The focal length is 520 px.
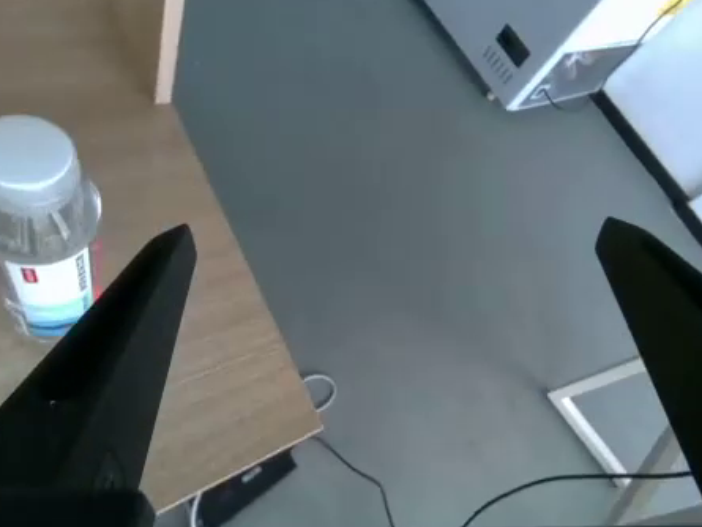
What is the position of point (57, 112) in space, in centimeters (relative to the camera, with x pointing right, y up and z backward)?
(-26.8, 13.7, -46.6)

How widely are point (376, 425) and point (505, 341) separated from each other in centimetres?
53.6

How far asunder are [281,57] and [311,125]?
271mm

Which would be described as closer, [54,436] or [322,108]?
[54,436]

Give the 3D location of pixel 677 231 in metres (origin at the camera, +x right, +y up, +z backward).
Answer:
(1.483, 0.147, -2.321)

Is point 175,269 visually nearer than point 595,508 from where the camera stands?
Yes

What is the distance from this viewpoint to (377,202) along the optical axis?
63.47 inches

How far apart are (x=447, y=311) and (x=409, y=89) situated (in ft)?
2.83

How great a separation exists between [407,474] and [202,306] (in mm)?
1014

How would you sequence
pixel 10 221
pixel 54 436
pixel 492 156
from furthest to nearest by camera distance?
pixel 492 156, pixel 10 221, pixel 54 436

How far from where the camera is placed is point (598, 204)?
2122 mm

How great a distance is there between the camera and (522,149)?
80.71 inches

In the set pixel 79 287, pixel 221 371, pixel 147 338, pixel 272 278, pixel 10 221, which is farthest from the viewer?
pixel 272 278

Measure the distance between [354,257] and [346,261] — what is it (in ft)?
0.10

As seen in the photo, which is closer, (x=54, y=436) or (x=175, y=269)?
(x=54, y=436)

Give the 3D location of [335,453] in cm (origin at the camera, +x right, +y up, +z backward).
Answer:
(-3.9, -45.4, -122.5)

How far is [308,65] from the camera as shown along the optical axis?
1.72 meters

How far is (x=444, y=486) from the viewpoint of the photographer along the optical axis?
4.285ft

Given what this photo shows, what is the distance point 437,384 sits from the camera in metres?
1.43

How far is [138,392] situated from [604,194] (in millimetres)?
2384

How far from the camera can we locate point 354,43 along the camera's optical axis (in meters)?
1.87

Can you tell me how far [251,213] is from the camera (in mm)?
1401

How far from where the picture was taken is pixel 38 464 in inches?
2.52
